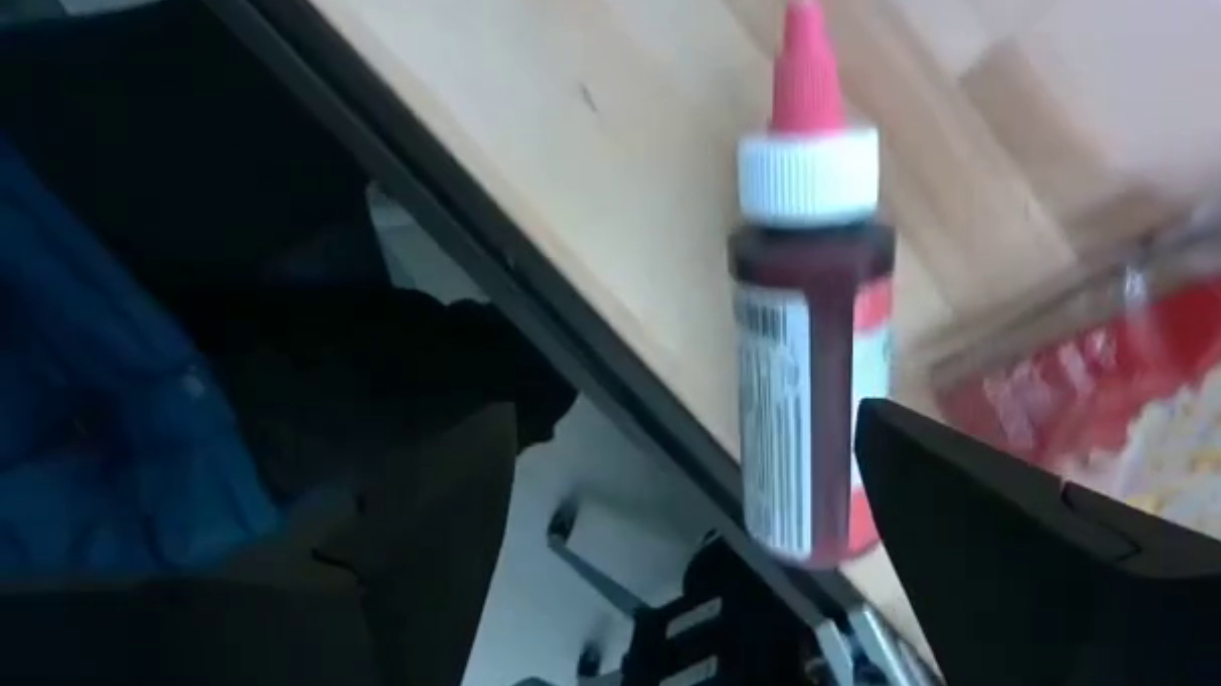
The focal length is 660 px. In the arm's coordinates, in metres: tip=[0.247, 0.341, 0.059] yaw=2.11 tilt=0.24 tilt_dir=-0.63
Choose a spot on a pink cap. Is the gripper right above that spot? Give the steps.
Pink cap: at (807, 89)
Spot straight below the gripper: (731, 334)
Error right in the picture ≈ 0.012 m
Error up in the picture ≈ 0.051 m
Picture right, in the arm's axes = (cos(yaw), sin(yaw)) = (cos(2.11), sin(2.11)) = (-0.513, 0.858)
Picture up, in the arm's axes = (-sin(yaw), cos(yaw)) = (-0.858, -0.513)
Move = error right * picture right + error up * picture up = 0.012 * (-0.513, 0.858) + 0.051 * (-0.858, -0.513) = (-0.050, -0.016) m
New position = tip + move = (0.247, 0.341) + (-0.050, -0.016) = (0.197, 0.325) m
Length of the move = sqrt((-0.050)^2 + (-0.016)^2) = 0.052 m
Lined up (within 0.02 m)? 0.052 >= 0.02, so no
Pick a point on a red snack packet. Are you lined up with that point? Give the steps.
Red snack packet: at (1127, 391)
Spot straight below the gripper: (731, 334)
Error right in the picture ≈ 0.089 m
Error up in the picture ≈ -0.013 m
Picture right, in the arm's axes = (cos(yaw), sin(yaw)) = (cos(2.11), sin(2.11)) = (-0.513, 0.858)
Picture up, in the arm's axes = (-sin(yaw), cos(yaw)) = (-0.858, -0.513)
Move = error right * picture right + error up * picture up = 0.089 * (-0.513, 0.858) + (-0.013) * (-0.858, -0.513) = (-0.035, 0.083) m
New position = tip + move = (0.247, 0.341) + (-0.035, 0.083) = (0.212, 0.424) m
Length of the move = sqrt((-0.035)^2 + 0.083^2) = 0.090 m
Lined up (within 0.02 m)? 0.090 >= 0.02, so no
